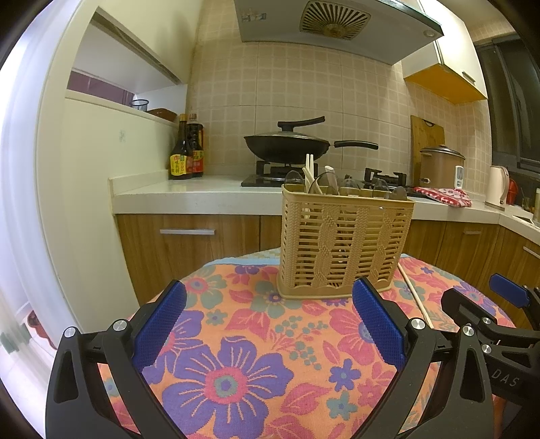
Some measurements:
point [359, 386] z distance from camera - 0.135 metres.
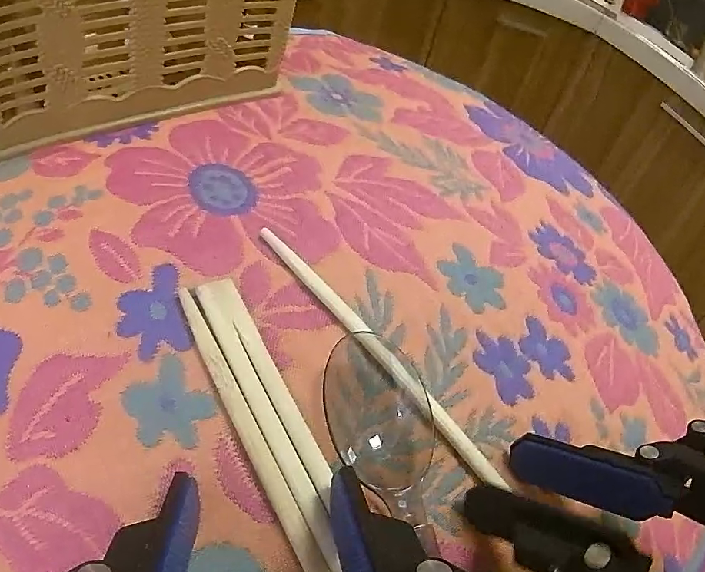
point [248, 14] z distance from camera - 0.227 metres.
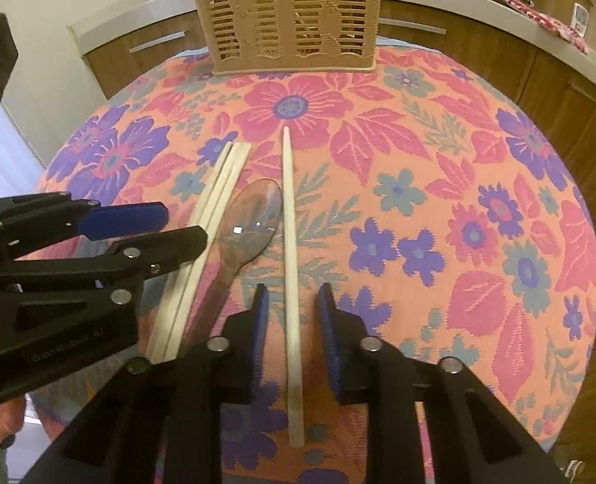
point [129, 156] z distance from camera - 0.194 metres.
